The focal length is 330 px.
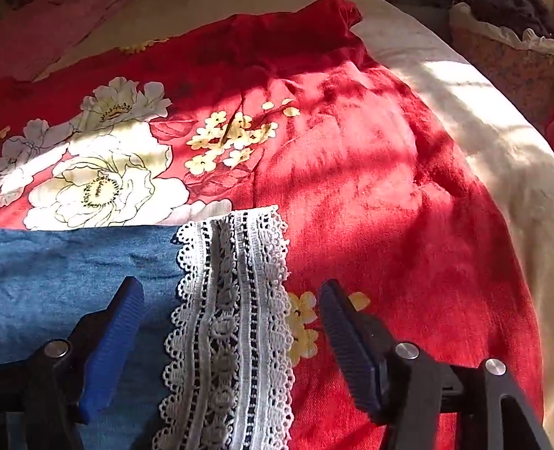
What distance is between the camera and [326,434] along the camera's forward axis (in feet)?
0.452

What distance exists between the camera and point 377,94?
1.071ft

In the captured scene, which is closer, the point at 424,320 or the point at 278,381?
the point at 278,381

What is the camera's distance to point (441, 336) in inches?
6.78

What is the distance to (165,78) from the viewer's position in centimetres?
39.9

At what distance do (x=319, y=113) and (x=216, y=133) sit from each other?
106mm

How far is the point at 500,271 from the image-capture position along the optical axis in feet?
0.628

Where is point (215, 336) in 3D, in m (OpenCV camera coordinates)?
(-0.031, 0.058, 0.163)

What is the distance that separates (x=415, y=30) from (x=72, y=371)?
685 mm

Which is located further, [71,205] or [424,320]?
[71,205]

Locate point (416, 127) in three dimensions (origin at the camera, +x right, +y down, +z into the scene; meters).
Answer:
(0.139, -0.091, 0.293)

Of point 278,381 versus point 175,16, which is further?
point 175,16

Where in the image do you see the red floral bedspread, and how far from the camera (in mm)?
(396, 198), 232 mm

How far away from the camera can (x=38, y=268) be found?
204mm

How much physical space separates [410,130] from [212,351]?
10.19 inches

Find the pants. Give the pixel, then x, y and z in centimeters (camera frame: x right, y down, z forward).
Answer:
[58, 278], at (-15.6, 4.2, 19.8)

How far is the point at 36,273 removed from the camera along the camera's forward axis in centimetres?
20.1

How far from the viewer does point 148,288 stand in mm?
191
